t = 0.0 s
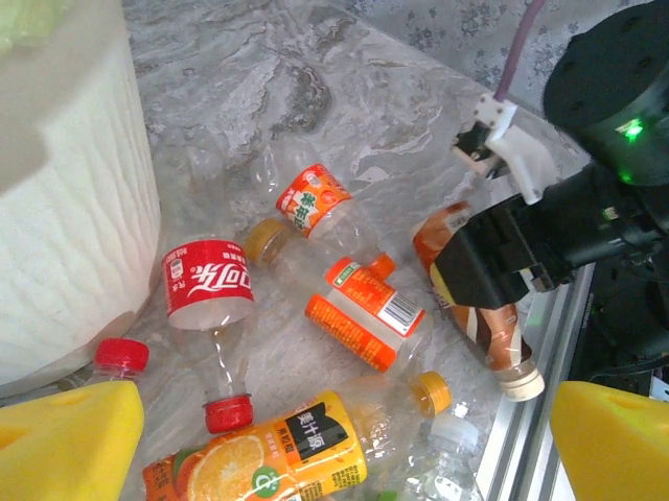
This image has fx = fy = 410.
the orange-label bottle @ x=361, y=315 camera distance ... 29 cm.
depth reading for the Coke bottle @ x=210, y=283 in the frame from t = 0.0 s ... 28 cm.
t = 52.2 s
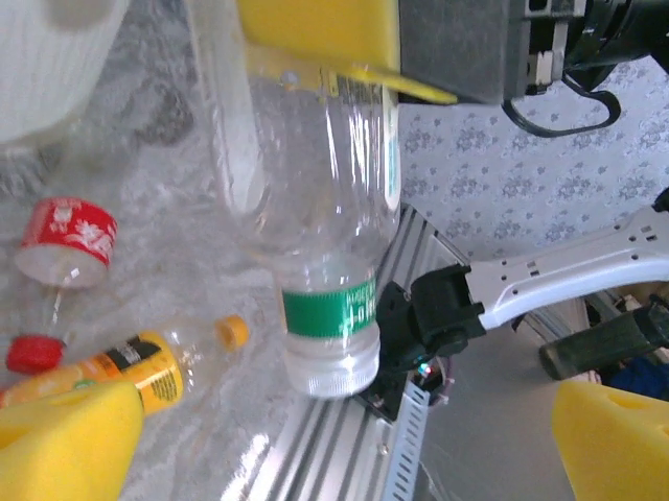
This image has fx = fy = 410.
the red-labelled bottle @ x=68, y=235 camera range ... 30 cm.
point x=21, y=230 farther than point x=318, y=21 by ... 25 cm.
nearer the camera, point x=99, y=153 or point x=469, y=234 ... Point x=99, y=153.
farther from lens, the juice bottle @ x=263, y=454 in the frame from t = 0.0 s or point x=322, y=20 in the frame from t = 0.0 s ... Point x=322, y=20 in the frame from t = 0.0 s.
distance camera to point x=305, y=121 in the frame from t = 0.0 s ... 45 cm.
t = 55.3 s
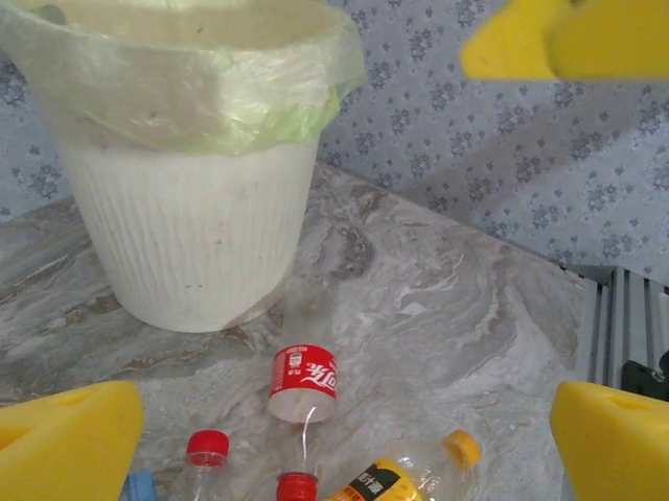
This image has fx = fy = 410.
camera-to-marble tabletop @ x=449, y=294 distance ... 55 cm.
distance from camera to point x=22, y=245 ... 50 cm.
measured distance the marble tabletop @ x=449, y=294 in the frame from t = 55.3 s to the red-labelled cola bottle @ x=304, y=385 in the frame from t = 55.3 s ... 28 cm.
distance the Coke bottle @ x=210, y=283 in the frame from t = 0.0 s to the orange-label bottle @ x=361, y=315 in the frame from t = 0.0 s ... 11 cm.
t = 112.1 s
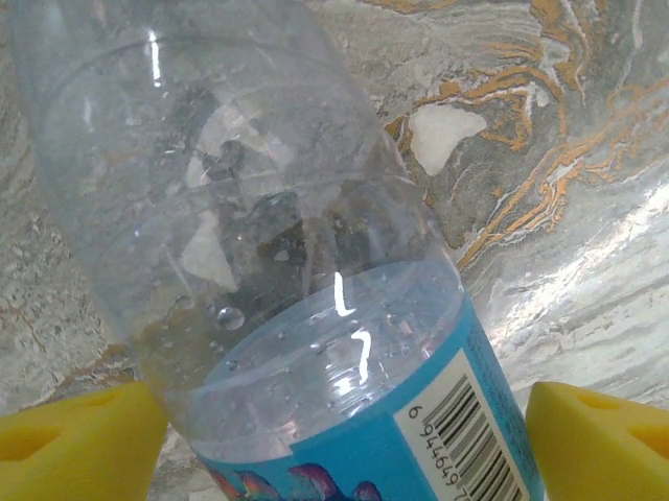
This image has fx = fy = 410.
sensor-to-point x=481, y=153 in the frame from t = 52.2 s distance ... 68 cm.
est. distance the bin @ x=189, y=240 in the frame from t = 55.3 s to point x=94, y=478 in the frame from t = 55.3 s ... 28 cm.
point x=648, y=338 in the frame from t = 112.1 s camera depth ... 13 cm.
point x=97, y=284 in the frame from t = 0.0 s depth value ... 23 cm.
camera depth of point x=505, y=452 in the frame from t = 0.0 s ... 33 cm.
